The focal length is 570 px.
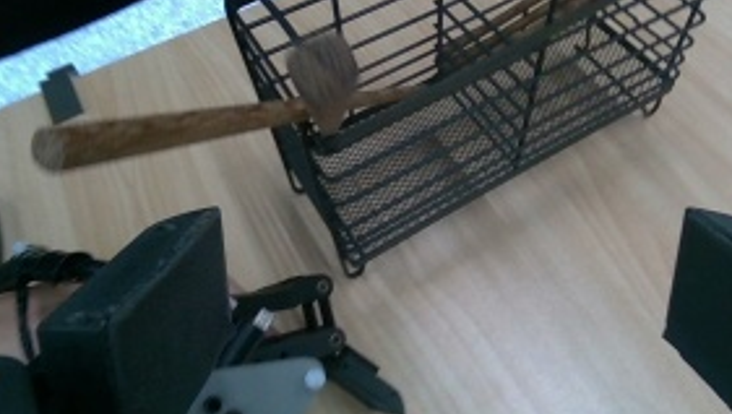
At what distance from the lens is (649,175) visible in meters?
0.306

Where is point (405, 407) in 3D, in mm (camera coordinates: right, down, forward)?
(17, 85, 239)

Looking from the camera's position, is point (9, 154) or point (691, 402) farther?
point (9, 154)

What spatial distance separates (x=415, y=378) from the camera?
0.263 meters

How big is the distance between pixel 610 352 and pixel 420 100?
0.154 metres

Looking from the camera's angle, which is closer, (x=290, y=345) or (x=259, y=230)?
(x=290, y=345)

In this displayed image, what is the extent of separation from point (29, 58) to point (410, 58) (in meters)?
1.388

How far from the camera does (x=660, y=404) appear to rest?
24.2 centimetres

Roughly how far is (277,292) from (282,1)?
279mm

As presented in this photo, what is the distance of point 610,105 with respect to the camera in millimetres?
332

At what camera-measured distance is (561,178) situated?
31.2 centimetres

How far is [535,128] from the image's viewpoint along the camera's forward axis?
1.068ft

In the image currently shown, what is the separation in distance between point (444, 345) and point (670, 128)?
187 millimetres

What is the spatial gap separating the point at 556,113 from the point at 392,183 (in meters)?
0.104

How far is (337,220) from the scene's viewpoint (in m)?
0.280

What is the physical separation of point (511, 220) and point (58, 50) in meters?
1.467

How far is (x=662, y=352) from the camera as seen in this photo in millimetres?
254

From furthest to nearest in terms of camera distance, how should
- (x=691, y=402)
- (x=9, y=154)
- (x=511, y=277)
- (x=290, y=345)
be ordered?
(x=9, y=154)
(x=511, y=277)
(x=691, y=402)
(x=290, y=345)

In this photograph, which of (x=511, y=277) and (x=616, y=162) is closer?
(x=511, y=277)

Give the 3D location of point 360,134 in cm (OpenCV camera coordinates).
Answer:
(-0.1, -2.5, 19.3)

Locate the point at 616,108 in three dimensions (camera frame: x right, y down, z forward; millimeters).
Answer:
(138, -55, 304)

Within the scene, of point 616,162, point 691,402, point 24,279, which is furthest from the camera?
point 616,162

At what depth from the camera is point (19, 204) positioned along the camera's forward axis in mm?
349
